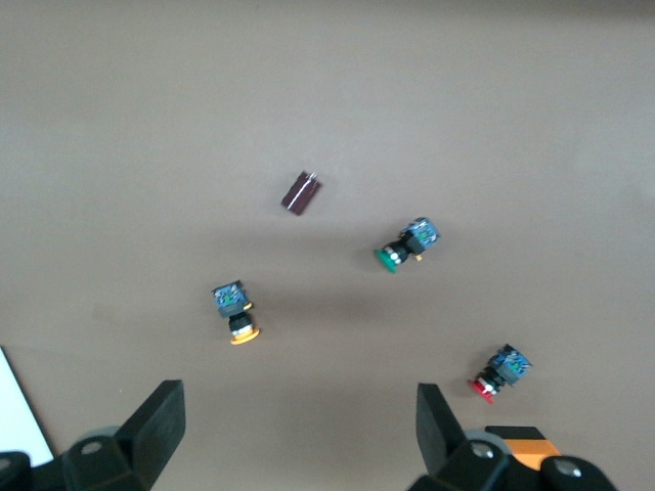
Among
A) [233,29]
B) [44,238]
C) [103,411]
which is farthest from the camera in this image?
[103,411]

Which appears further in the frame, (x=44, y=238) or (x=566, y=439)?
(x=566, y=439)

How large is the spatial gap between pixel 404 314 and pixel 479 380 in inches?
5.42

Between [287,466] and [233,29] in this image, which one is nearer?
[233,29]

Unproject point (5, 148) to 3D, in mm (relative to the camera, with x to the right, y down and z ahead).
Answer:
(-421, -128, 509)

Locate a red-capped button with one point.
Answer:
(498, 371)

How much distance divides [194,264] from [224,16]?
317 millimetres

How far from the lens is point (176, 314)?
21.35 inches

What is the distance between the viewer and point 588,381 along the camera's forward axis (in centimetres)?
55.7

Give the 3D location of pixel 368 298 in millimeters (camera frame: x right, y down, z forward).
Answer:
(53, 69, 540)

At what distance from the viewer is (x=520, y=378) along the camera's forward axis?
0.557 m

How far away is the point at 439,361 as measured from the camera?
0.553 metres

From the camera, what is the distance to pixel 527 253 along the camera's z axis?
53.1 cm

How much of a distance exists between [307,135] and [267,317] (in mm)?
249

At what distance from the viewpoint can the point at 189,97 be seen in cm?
50.1

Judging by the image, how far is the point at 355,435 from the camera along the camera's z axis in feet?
1.865

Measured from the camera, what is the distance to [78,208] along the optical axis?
0.521 meters

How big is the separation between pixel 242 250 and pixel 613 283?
0.508 m
